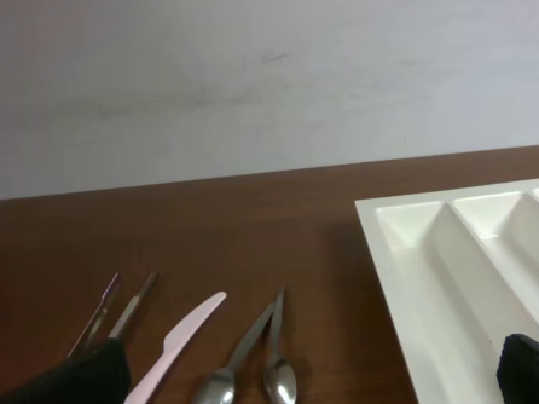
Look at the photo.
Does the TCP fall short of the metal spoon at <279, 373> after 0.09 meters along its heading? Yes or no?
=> Yes
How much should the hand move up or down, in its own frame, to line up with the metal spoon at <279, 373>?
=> 0.156 meters down
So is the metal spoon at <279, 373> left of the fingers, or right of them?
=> Left
